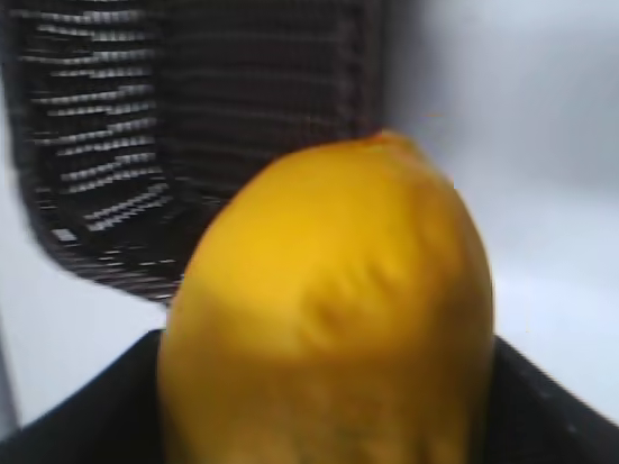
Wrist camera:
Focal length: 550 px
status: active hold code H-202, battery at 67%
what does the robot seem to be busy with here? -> it looks like it's picking up or moving a yellow-orange item near a black basket.
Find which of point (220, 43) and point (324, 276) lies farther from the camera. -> point (220, 43)
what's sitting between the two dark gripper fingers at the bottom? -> a rounded yellow-orange object is between the gripper fingers.
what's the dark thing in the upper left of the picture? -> a black slatted basket
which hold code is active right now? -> the active hold code is H-202.
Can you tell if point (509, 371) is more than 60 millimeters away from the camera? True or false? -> true
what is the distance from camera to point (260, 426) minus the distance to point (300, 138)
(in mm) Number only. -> -252
